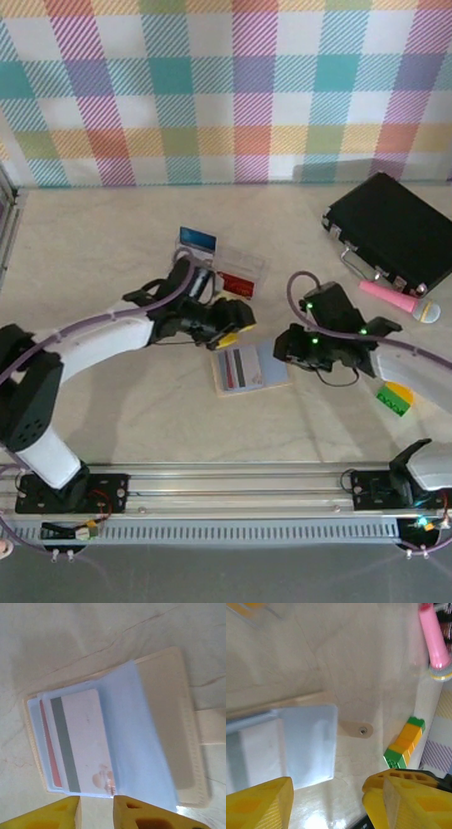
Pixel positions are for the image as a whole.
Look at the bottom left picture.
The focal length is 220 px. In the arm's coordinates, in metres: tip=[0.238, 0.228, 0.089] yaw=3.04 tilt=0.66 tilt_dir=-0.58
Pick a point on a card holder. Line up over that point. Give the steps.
Card holder: pixel (167, 731)
Spot straight below the gripper: (157, 759)
Offset right in the picture ≈ 0.006 m
Offset up in the picture ≈ 0.021 m
Picture right, in the arm's axes = (cos(yaw), sin(yaw)) = (cos(3.04), sin(3.04)) = (-0.995, 0.101)
Picture up, in the arm's axes = (-sin(yaw), cos(yaw)) = (-0.101, -0.995)
Move = offset right × picture right + offset up × picture up = 0.006 × (-0.995, 0.101) + 0.021 × (-0.101, -0.995) = (-0.008, -0.020) m
Target = tip + move = (0.238, 0.228) + (-0.008, -0.020) = (0.230, 0.208) m
Distance to move = √((-0.008)² + (-0.020)²) = 0.022 m
Lined up to begin with (within 0.02 m)? 0.022 ≥ 0.02, so no
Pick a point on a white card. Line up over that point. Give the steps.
White card: pixel (84, 737)
Spot straight below the gripper: (157, 759)
Offset right in the picture ≈ -0.057 m
Offset up in the picture ≈ 0.010 m
Picture right, in the arm's axes = (cos(yaw), sin(yaw)) = (cos(3.04), sin(3.04)) = (-0.995, 0.101)
Picture up, in the arm's axes = (-sin(yaw), cos(yaw)) = (-0.101, -0.995)
Move = offset right × picture right + offset up × picture up = -0.057 × (-0.995, 0.101) + 0.010 × (-0.101, -0.995) = (0.056, -0.016) m
Target = tip + move = (0.238, 0.228) + (0.056, -0.016) = (0.294, 0.212) m
Distance to move = √(0.056² + (-0.016)²) = 0.058 m
Lined up to begin with (within 0.02 m)? 0.058 ≥ 0.02, so no
